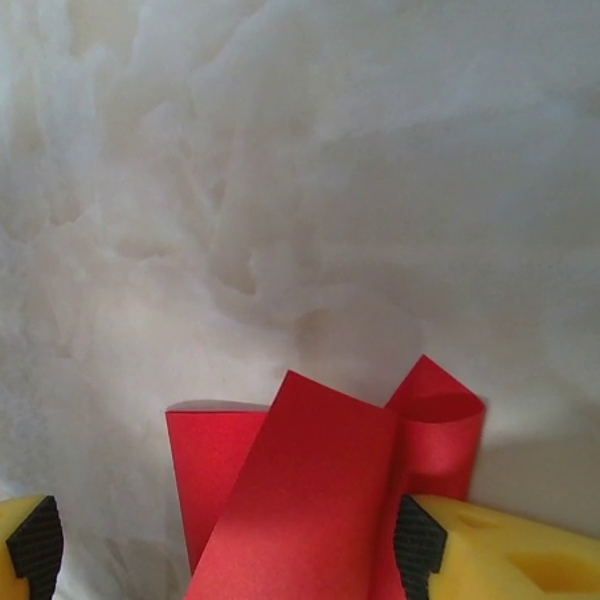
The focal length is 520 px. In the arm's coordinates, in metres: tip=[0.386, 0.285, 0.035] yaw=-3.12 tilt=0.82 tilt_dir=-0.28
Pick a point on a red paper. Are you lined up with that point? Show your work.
Red paper: at (289, 493)
Where the gripper would land if it went straight down: (230, 520)
Offset right in the picture: about 0.008 m
Offset up in the picture: about 0.006 m
Picture right, in the arm's axes = (cos(yaw), sin(yaw)) = (cos(-3.12), sin(-3.12)) = (-1.000, -0.022)
Picture up, in the arm's axes = (-sin(yaw), cos(yaw)) = (0.022, -1.000)
Move = offset right * picture right + offset up * picture up = 0.008 * (-1.000, -0.022) + 0.006 * (0.022, -1.000) = (-0.008, -0.006) m
New position = tip + move = (0.386, 0.285) + (-0.008, -0.006) = (0.378, 0.279) m
Distance to move = sqrt((-0.008)^2 + (-0.006)^2) = 0.010 m
Lined up (within 0.02 m)? 0.010 < 0.02, so yes
